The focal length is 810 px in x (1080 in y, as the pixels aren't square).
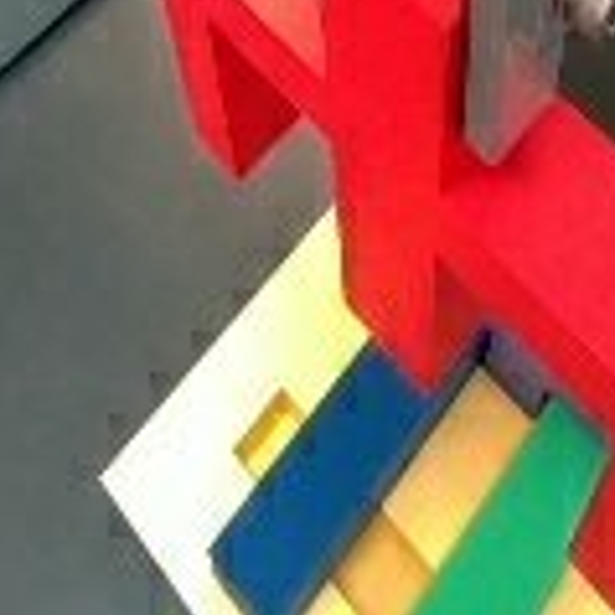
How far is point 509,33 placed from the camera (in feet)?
0.385

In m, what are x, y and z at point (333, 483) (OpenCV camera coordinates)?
(0.011, 0.054, 0.343)

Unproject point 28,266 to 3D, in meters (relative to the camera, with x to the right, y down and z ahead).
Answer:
(-0.159, -0.019, 0.480)

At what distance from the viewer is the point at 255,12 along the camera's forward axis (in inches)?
6.85

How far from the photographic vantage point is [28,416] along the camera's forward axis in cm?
44.9

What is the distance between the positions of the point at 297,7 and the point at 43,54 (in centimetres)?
40.5

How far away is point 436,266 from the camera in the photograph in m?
0.170

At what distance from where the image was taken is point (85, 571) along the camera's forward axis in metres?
0.419

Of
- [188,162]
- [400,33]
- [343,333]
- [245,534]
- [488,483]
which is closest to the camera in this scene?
[400,33]

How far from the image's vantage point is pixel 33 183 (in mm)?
499

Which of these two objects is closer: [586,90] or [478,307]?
[478,307]

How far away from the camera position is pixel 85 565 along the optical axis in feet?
1.380

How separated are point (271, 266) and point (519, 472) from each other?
185 millimetres

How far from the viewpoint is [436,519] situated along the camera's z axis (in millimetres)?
361

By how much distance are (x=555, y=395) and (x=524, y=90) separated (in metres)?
0.235

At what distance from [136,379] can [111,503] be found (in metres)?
0.051

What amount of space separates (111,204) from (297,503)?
0.216 meters

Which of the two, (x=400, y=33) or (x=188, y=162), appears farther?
(x=188, y=162)

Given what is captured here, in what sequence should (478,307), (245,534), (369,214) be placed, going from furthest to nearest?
(245,534), (478,307), (369,214)

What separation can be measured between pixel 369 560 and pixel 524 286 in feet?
0.813

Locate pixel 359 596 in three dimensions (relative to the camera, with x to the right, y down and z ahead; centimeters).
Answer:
(2.4, 9.7, 37.2)

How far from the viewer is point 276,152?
0.495m

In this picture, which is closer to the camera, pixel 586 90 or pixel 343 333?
pixel 343 333
